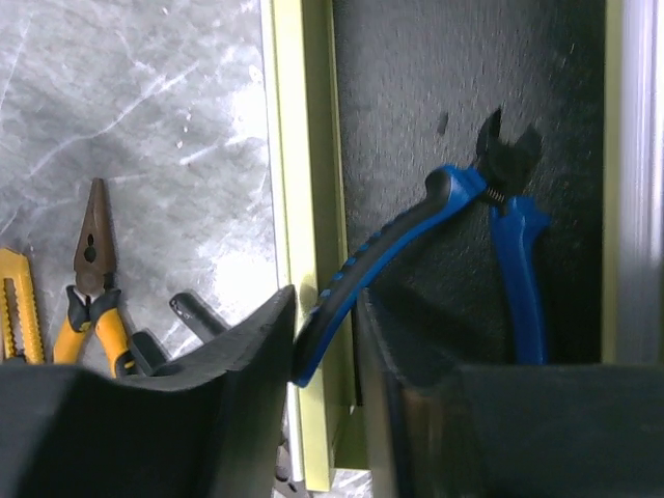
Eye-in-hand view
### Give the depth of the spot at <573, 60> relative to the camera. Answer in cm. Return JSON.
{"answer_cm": 18.7}

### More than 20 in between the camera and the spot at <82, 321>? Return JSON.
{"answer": false}

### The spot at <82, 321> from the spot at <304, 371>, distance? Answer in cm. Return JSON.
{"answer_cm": 17.5}

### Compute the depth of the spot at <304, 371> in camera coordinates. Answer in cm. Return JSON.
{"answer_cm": 13.9}

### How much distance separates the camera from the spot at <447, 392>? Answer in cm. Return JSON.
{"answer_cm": 3.6}

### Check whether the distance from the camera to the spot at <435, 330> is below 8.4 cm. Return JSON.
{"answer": false}

